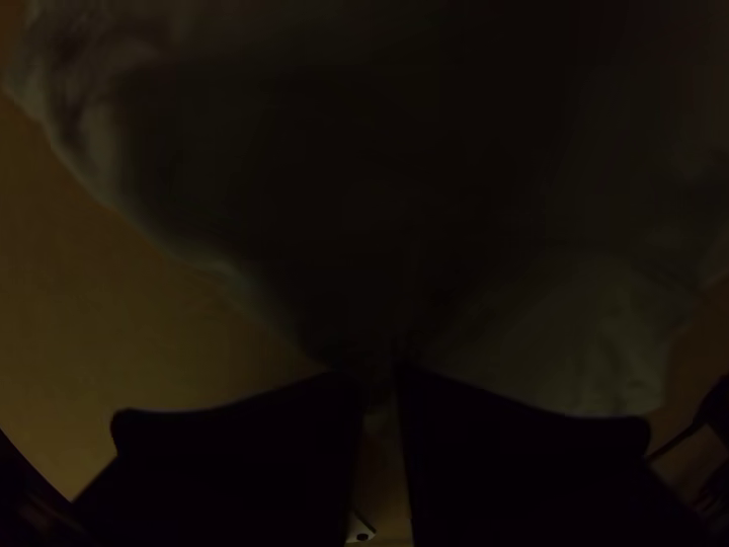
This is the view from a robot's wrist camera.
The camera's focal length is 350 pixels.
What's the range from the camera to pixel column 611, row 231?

around 104mm

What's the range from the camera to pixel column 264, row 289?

around 95mm

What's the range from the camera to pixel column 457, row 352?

around 106mm

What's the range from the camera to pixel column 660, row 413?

around 156mm

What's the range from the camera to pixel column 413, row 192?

around 88mm

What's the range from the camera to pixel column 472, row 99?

around 91mm

